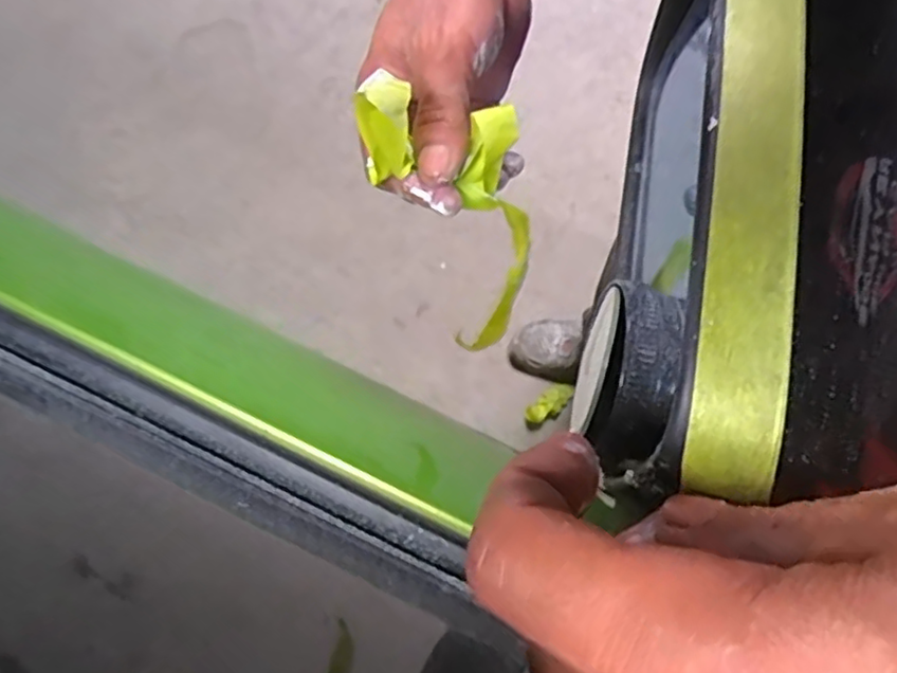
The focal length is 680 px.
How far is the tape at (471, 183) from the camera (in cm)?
34.0
